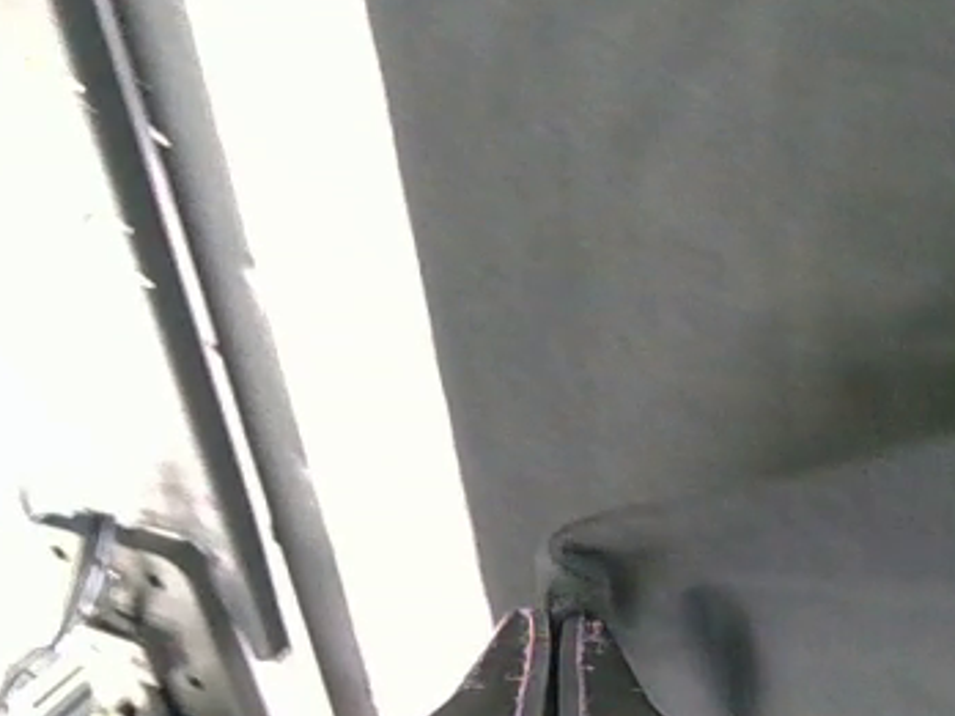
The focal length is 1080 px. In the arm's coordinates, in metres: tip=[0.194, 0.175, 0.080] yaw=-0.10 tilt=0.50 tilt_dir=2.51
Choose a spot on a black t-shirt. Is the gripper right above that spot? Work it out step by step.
Black t-shirt: pixel (849, 209)
Where the gripper would land: (644, 518)
Gap right in the picture ≈ 0.019 m
Gap up in the picture ≈ 0.043 m
Picture right, in the arm's axes = (cos(yaw), sin(yaw)) = (cos(-0.10), sin(-0.10)) = (0.995, -0.100)
Picture up, in the arm's axes = (-sin(yaw), cos(yaw)) = (0.100, 0.995)
Move = gap right * picture right + gap up * picture up = 0.019 * (0.995, -0.100) + 0.043 * (0.100, 0.995) = (0.023, 0.041) m
New position = tip + move = (0.194, 0.175) + (0.023, 0.041) = (0.217, 0.216) m
Distance to move = sqrt(0.023^2 + 0.041^2) = 0.047 m
Lined up (within 0.02 m)? 0.047 >= 0.02, so no
